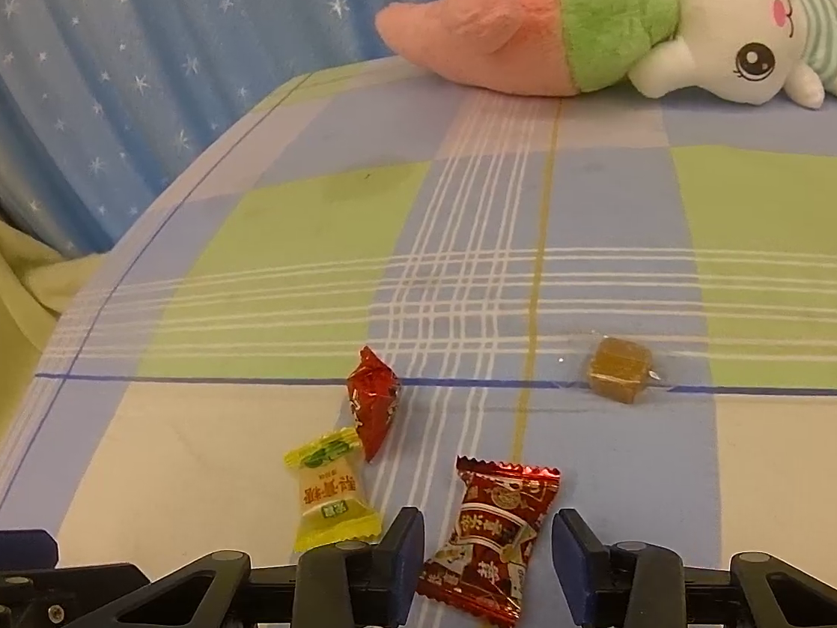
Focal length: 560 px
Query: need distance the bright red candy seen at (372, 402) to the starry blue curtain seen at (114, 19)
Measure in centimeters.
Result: 76.2 cm.
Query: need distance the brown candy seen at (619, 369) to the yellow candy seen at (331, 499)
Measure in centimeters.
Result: 11.3 cm.
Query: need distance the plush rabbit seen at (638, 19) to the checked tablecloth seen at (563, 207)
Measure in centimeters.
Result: 14.5 cm.
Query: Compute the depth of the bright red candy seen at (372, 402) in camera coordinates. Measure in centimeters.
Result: 20.4 cm.
